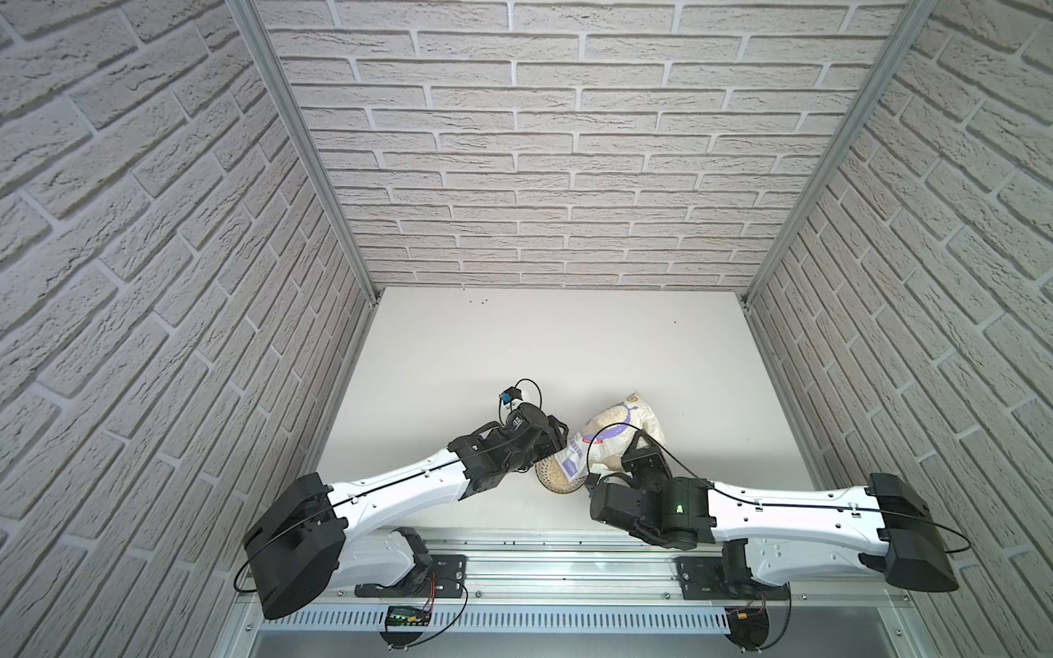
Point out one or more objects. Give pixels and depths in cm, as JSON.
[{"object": "perforated cable duct", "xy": [368, 618], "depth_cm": 71.2}, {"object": "right controller board round", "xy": [749, 627], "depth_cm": 70.3}, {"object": "left controller board green", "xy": [396, 616], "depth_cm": 73.3}]
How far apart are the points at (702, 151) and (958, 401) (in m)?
0.668
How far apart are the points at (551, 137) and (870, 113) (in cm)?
66.0
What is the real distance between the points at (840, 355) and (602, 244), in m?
0.625
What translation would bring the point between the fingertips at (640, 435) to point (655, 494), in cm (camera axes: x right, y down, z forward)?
-2.3, 4.0, -17.8
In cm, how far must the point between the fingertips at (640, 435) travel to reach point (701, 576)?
28.5
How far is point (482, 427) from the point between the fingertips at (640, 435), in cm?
30.9
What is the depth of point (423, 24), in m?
0.730
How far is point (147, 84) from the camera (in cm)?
54.2
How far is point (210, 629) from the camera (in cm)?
66.8
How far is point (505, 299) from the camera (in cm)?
123.1
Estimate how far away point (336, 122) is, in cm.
87.3
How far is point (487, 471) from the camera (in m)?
0.580
